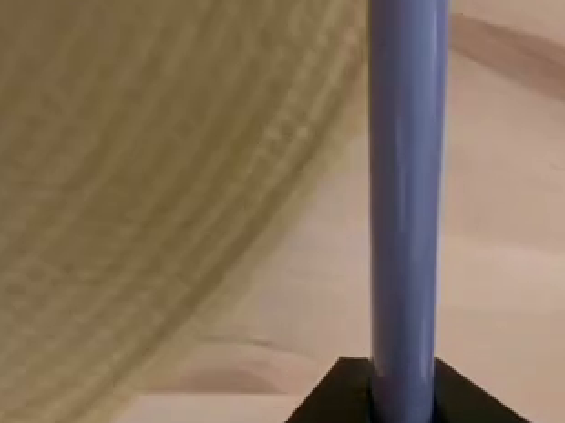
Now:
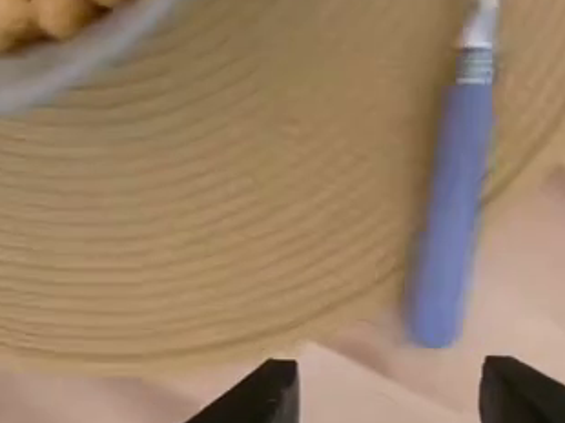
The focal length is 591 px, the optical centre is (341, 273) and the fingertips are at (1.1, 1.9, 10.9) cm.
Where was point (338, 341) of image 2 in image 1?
[181, 379]
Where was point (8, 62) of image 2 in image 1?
out of view
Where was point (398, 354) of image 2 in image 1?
[275, 359]
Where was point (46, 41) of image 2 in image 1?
out of view
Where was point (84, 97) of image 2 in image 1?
out of view
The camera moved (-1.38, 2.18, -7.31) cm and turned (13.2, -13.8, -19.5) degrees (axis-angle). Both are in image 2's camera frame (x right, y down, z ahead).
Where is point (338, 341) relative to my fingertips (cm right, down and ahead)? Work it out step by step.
Match in image 1: (181, 379)
Lens distortion: small
Corrected for the turn = (181, 379) rotated by (-13.2, 13.8, 19.5) degrees = (270, 480)
Shift in y = 480 - 341 = 139 px
Pixels from centre = 480 - 273 = 207 px
Depth = (focal length × move down - pixels from centre × move ahead) / shift = (591 × 2.18 - 207 × (-7.31)) / 139 = (1288.38 - (-1513.17)) / 139 = 2801.55 / 139 = 20.2 cm
Right of the camera = (x - centre x) × depth / focal length = (338 - 341) × 20.2 / 591 = -0.1 cm
Down from the camera = (y - centre y) × depth / focal length = (341 - 273) × 20.2 / 591 = 2.3 cm
Offset = (right, down, depth) - fingertips = (-0.1, 2.3, 20.2) - (1.1, 1.9, 10.9) = (-1.2, 0.4, 9.3) cm
Would the fingertips close on that exact spot? no
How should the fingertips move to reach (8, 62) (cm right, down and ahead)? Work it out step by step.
Match in image 1: out of view, so can't triangulate
Depth ≈ 13.7 cm
Right of the camera = (x - centre x) × depth / focal length = (8 - 341) × 13.7 / 591 = -7.7 cm
Down from the camera = (y - centre y) × depth / focal length = (62 - 273) × 13.7 / 591 = -4.9 cm
Offset = (right, down, depth) - fingertips = (-7.7, -4.9, 13.7) - (1.1, 1.9, 10.9) = (-8.8, -6.8, 2.8) cm
Would the fingertips close on that exact spot? no
